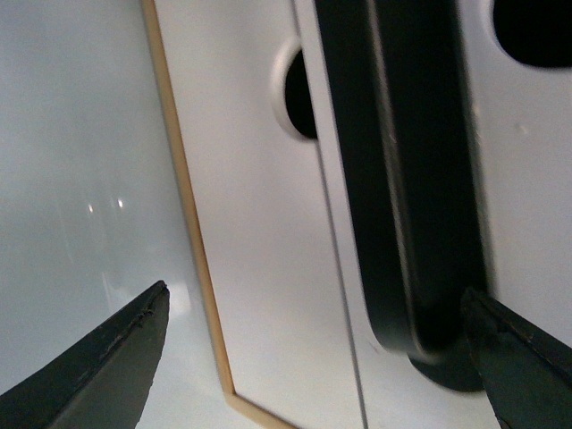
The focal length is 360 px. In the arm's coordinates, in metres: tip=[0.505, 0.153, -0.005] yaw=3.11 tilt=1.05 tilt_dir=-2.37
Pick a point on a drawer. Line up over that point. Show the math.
Drawer: pixel (523, 144)
Spot straight below the gripper: (97, 282)
Gap right in the image ≈ 0.018 m
Gap up in the image ≈ 0.040 m
Image right, in the arm's axes = (cos(yaw), sin(yaw)) = (cos(3.11), sin(3.11)) = (-1.000, 0.032)
Image up, in the arm's axes = (-sin(yaw), cos(yaw)) = (-0.032, -1.000)
Move = gap right * image right + gap up * image up = 0.018 * (-1.000, 0.032) + 0.040 * (-0.032, -1.000) = (-0.019, -0.039) m
New position = tip + move = (0.505, 0.153) + (-0.019, -0.039) = (0.486, 0.114) m
Distance to move = sqrt((-0.019)^2 + (-0.039)^2) = 0.043 m
Lined up before the move (within 0.02 m)? 0.043 >= 0.02, so no
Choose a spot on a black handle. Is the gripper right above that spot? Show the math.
Black handle: pixel (402, 178)
Spot straight below the gripper: (97, 282)
Gap right in the image ≈ -0.005 m, after correcting for the viewing angle (in raw pixels, the point is right of the landing spot)
Gap up in the image ≈ 0.030 m
Image right, in the arm's axes = (cos(yaw), sin(yaw)) = (cos(3.11), sin(3.11)) = (-1.000, 0.032)
Image up, in the arm's axes = (-sin(yaw), cos(yaw)) = (-0.032, -1.000)
Move = gap right * image right + gap up * image up = -0.005 * (-1.000, 0.032) + 0.030 * (-0.032, -1.000) = (0.004, -0.030) m
New position = tip + move = (0.505, 0.153) + (0.004, -0.030) = (0.509, 0.123) m
Distance to move = sqrt(0.004^2 + (-0.030)^2) = 0.030 m
Lined up (within 0.02 m)? 0.030 >= 0.02, so no
